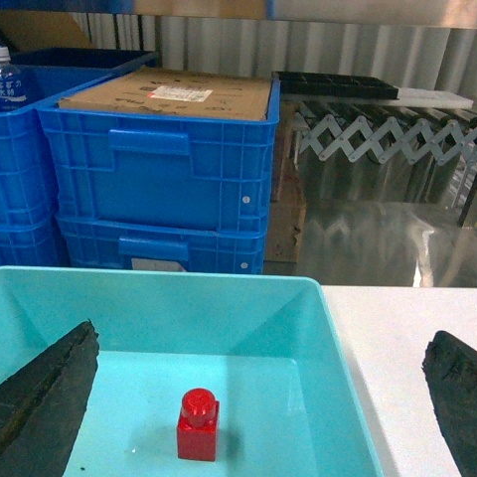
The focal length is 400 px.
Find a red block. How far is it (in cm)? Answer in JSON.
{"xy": [197, 425], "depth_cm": 30.6}
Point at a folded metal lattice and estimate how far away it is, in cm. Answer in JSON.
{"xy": [379, 134], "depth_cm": 140.6}
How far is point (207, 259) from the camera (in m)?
0.59
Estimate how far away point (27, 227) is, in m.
0.56
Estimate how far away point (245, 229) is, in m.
0.57
